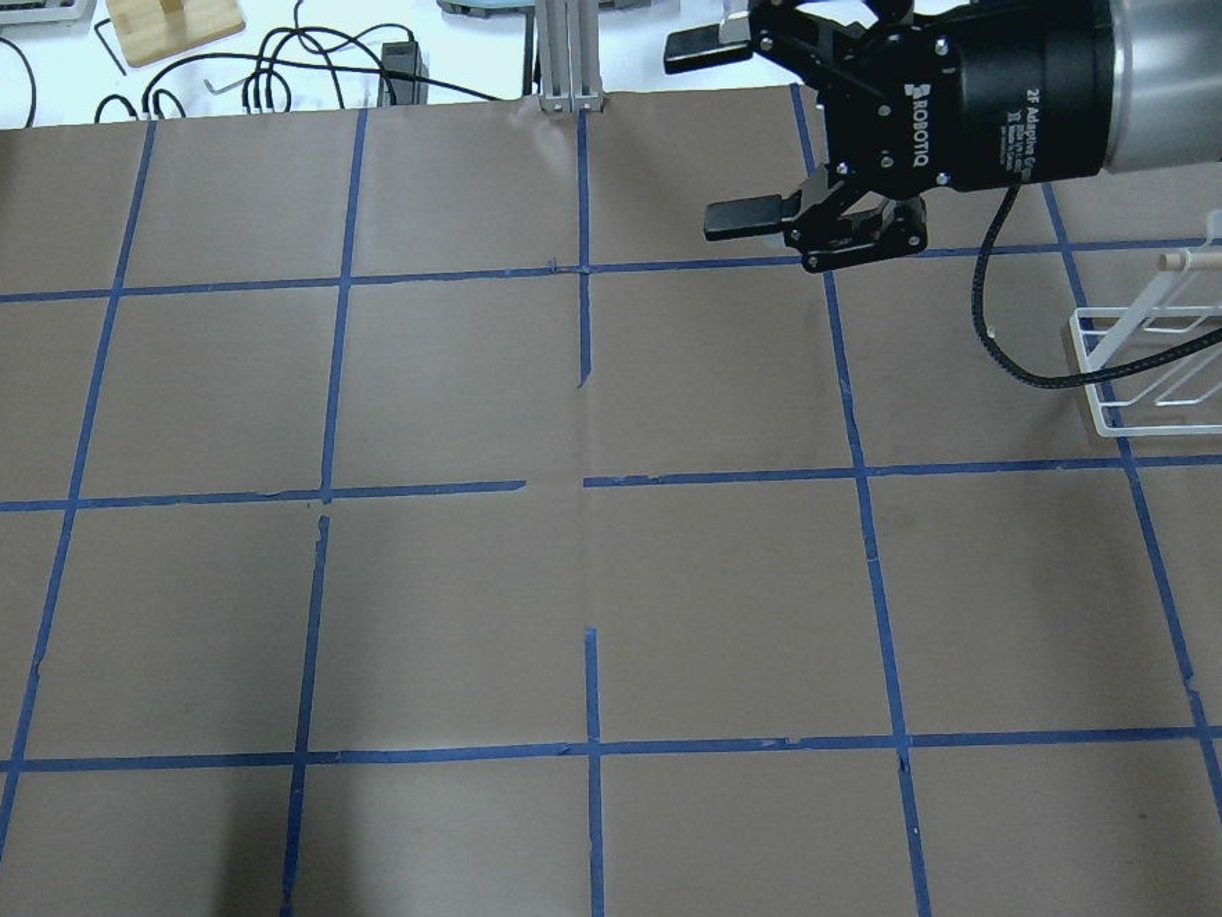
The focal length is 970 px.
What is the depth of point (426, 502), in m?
0.882
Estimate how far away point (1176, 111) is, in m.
0.364
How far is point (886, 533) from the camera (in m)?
0.847
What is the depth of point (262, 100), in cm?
117.2
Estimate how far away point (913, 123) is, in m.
0.413
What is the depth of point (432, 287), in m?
0.985
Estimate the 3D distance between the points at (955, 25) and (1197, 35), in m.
0.084
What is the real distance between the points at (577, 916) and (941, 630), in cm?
37.6
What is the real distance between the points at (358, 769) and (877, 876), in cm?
41.5
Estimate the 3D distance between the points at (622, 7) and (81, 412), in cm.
81.7
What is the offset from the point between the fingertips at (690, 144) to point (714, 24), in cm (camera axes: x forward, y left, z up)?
-5.0, -0.3, 3.2
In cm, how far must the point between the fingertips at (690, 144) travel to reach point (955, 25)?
12.1
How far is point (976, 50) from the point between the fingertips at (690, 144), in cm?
12.8
